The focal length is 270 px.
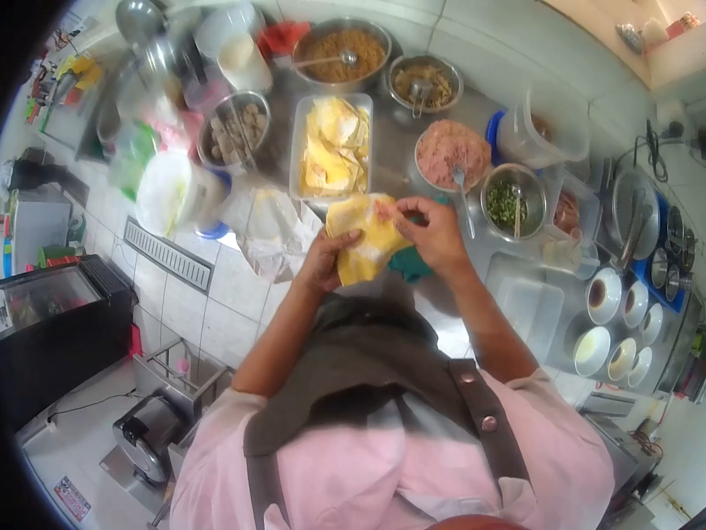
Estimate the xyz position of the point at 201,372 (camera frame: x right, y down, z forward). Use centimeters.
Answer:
(-127.8, 85.0, 184.4)

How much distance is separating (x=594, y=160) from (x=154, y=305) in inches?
106.09

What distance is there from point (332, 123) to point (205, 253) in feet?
4.876

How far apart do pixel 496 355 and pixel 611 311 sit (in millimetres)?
549

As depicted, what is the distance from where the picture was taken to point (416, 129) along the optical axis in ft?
1.909

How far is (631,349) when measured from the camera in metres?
0.511

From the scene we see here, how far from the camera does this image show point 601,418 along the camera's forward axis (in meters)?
1.453

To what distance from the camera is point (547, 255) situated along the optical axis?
0.555 meters

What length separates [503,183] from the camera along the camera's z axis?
0.555 m

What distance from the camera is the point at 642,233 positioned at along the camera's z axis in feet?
1.175

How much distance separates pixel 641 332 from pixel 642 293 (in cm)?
14.2

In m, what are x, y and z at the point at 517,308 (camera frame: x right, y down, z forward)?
(0.394, 0.106, 0.565)

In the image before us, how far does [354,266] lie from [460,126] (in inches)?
14.41

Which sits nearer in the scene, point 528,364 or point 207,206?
point 528,364

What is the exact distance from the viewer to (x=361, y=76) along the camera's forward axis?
0.481m

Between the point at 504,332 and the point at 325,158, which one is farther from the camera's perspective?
the point at 325,158

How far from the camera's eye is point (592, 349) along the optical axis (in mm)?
528

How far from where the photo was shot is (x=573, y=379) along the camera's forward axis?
136.0 centimetres

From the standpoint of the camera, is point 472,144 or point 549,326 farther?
point 549,326

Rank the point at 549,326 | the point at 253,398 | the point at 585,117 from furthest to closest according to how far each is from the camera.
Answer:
the point at 549,326 > the point at 585,117 > the point at 253,398

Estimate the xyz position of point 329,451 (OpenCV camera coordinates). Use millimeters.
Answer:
(-23, 138, 168)

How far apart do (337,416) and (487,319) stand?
0.831 ft

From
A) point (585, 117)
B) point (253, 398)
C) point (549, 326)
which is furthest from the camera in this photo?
point (549, 326)
